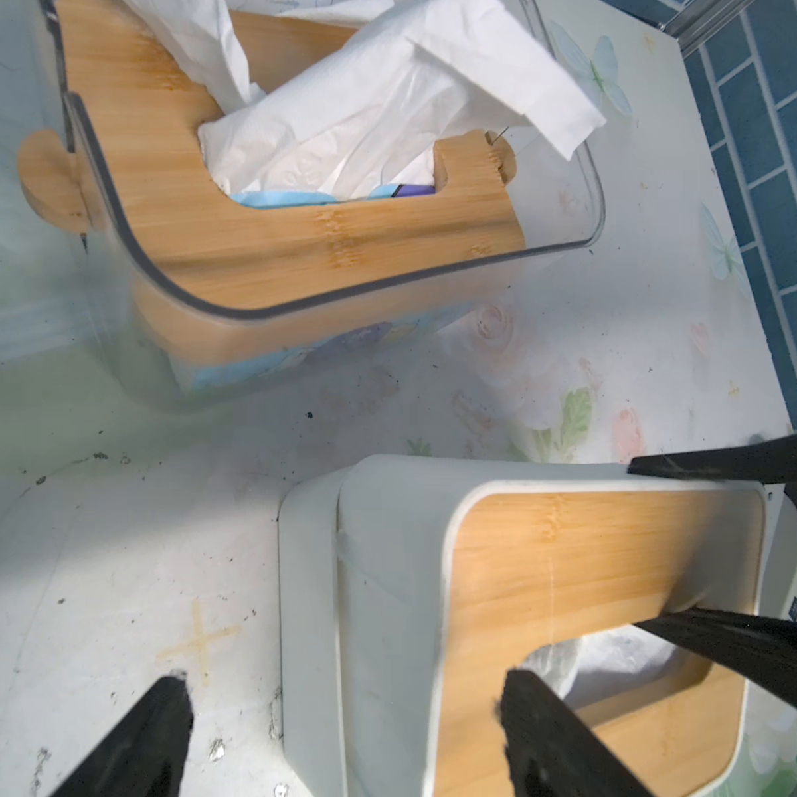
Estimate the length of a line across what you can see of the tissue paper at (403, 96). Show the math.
Real span ≈ 10.2 cm
Endpoints: (198, 134), (560, 67)
Apparent span = sqrt((560 - 198)^2 + (134 - 67)^2) = 368 px
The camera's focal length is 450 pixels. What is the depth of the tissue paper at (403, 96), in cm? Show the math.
Depth = focal length * real span / apparent span = 450 * 10.2 / 368 = 12.5 cm
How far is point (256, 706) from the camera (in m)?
0.190
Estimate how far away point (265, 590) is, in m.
0.199
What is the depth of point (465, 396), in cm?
27.4
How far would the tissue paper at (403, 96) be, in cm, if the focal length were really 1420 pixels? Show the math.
Depth = focal length * real span / apparent span = 1420 * 10.2 / 368 = 39.4 cm
